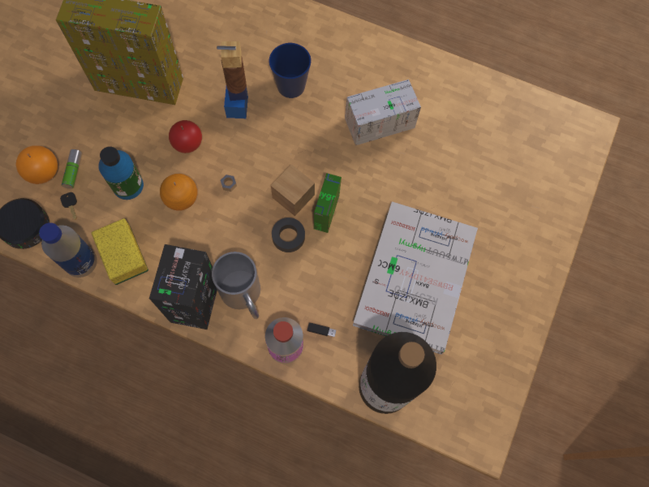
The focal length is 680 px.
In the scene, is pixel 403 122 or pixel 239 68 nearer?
pixel 239 68

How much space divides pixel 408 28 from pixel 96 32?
125.4 centimetres

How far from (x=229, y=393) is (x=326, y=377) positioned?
693 mm

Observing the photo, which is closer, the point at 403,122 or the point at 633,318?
the point at 403,122

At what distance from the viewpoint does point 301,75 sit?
3.999 feet

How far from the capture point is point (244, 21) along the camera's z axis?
1.35 meters

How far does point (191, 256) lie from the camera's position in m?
1.02

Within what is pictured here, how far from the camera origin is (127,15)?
1100 mm

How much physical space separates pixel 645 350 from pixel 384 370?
4.027 ft

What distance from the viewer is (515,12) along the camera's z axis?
2165 mm

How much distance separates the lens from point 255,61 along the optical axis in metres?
1.32

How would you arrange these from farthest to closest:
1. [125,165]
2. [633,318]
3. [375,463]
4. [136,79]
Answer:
[633,318], [375,463], [136,79], [125,165]

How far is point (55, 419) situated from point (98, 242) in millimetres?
782

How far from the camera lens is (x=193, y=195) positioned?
118.4 centimetres

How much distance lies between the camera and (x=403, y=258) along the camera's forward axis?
117.2 centimetres

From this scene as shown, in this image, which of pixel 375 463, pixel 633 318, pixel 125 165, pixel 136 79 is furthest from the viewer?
pixel 633 318

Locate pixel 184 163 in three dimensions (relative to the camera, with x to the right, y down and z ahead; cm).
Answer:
(-25.8, -14.7, 124.9)

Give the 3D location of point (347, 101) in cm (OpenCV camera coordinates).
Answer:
(4.2, -25.6, 121.9)

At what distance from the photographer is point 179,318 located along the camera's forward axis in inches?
43.27

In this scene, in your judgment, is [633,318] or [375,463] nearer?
[375,463]

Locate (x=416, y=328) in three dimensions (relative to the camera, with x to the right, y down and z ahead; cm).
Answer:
(15.4, 14.2, 113.2)

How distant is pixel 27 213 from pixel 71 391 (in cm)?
73.1

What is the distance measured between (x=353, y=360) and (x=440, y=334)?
0.15 m
